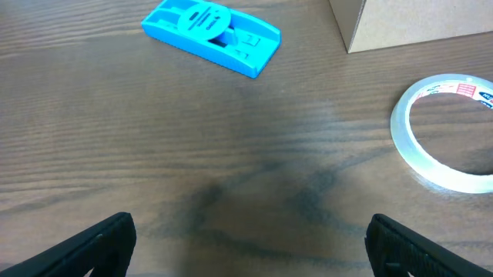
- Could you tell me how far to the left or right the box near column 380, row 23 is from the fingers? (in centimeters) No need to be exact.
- right 11 centimetres
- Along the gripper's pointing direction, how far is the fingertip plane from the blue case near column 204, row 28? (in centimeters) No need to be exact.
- about 19 centimetres
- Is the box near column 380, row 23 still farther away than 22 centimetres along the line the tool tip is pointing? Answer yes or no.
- no
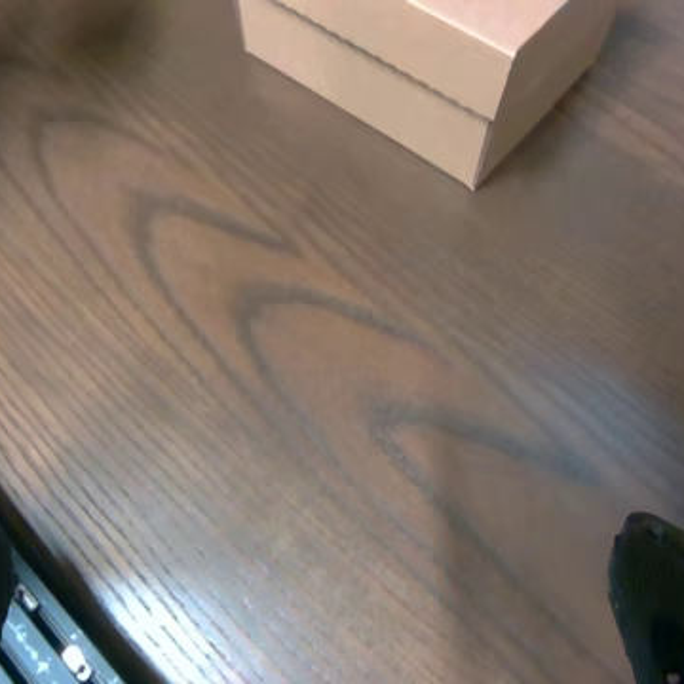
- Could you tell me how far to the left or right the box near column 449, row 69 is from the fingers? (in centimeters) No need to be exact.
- right 7 centimetres
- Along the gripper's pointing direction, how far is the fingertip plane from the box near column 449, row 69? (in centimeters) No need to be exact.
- about 26 centimetres
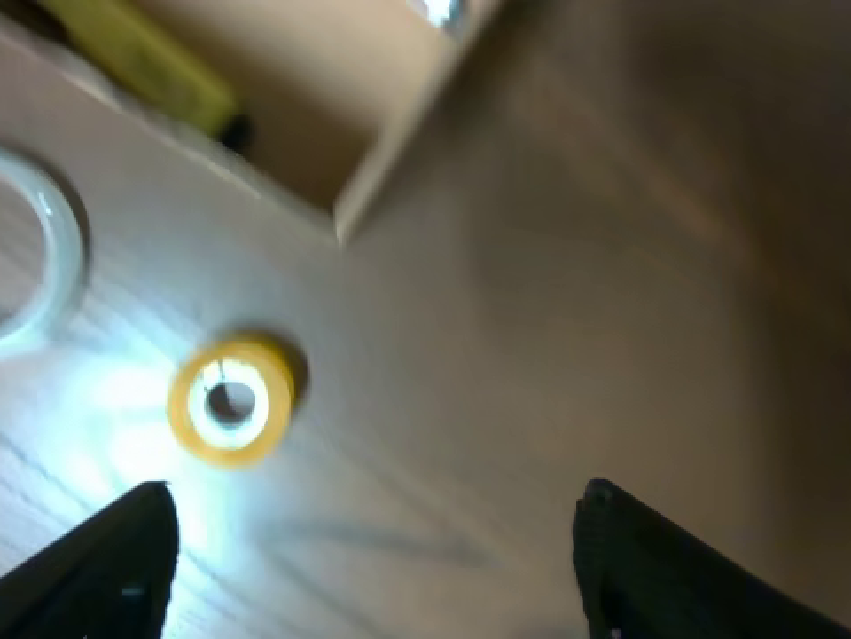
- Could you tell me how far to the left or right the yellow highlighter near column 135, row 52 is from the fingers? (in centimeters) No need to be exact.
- left 10 centimetres
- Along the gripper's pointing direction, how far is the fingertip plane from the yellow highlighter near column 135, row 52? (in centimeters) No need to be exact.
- about 20 centimetres
